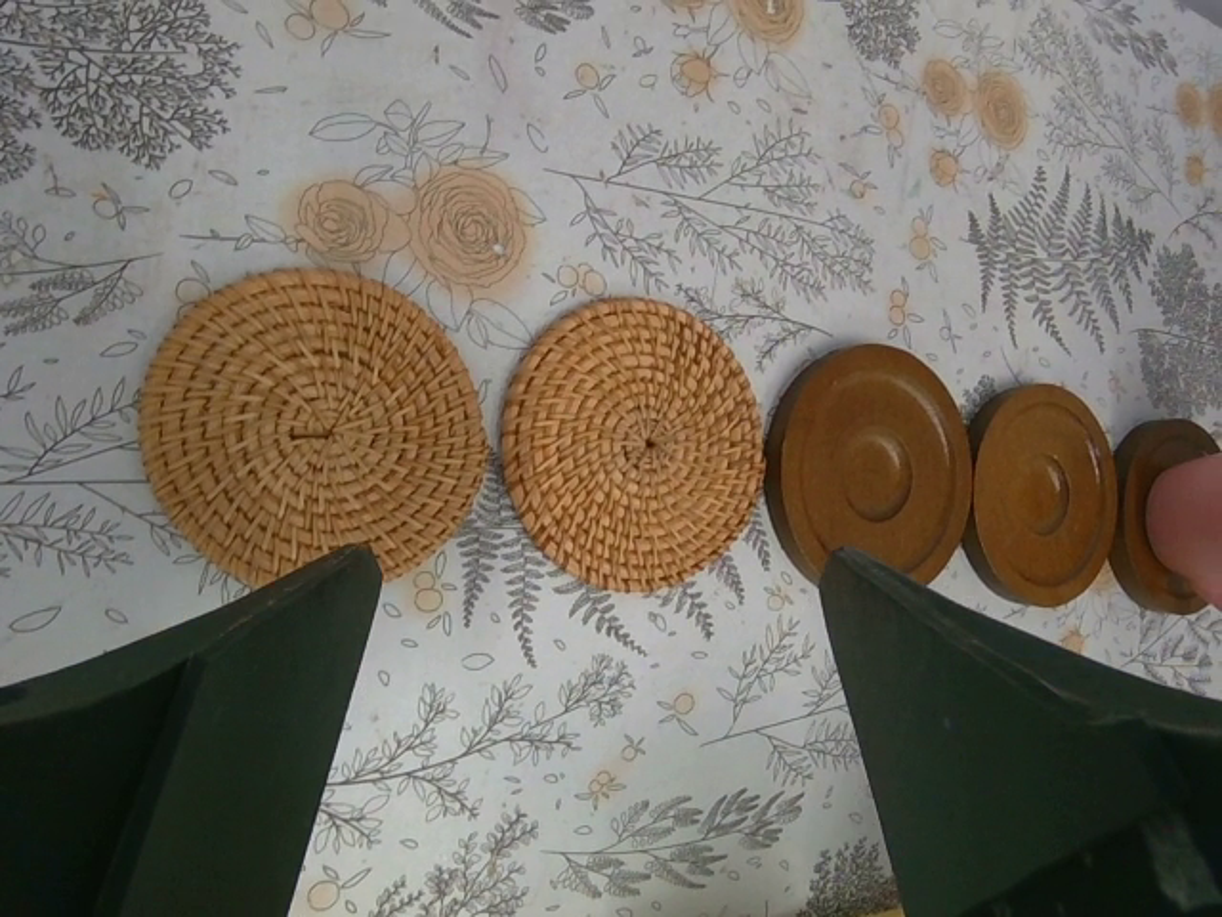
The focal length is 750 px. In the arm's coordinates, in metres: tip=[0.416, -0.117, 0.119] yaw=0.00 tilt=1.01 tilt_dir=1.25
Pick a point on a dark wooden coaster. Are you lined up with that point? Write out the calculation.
Dark wooden coaster: pixel (867, 438)
Where the gripper would land, going straight down: (456, 543)
Offset right in the image ≈ 0.173 m
Offset up in the image ≈ 0.041 m
Image right, in the arm's axes = (cos(yaw), sin(yaw)) = (cos(0.00), sin(0.00)) = (1.000, 0.000)
Image up, in the arm's axes = (-sin(yaw), cos(yaw)) = (0.000, 1.000)
Move = offset right × image right + offset up × image up = 0.173 × (1.000, 0.000) + 0.041 × (0.000, 1.000) = (0.173, 0.041) m
Target = tip + move = (0.416, -0.117) + (0.173, 0.041) = (0.589, -0.076) m
Length of the move = √(0.173² + 0.041²) = 0.178 m
Lined up (within 0.02 m)? 0.178 ≥ 0.02, so no
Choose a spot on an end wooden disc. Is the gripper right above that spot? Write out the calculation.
End wooden disc: pixel (1156, 447)
Where the gripper would land, going straight down: (456, 543)
Offset right in the image ≈ 0.378 m
Offset up in the image ≈ 0.044 m
Image right, in the arm's axes = (cos(yaw), sin(yaw)) = (cos(0.00), sin(0.00)) = (1.000, 0.000)
Image up, in the arm's axes = (-sin(yaw), cos(yaw)) = (0.000, 1.000)
Move = offset right × image right + offset up × image up = 0.378 × (1.000, 0.000) + 0.044 × (0.000, 1.000) = (0.378, 0.044) m
Target = tip + move = (0.416, -0.117) + (0.378, 0.044) = (0.794, -0.073) m
Length of the move = √(0.378² + 0.044²) = 0.381 m
Lined up (within 0.02 m)? 0.381 ≥ 0.02, so no
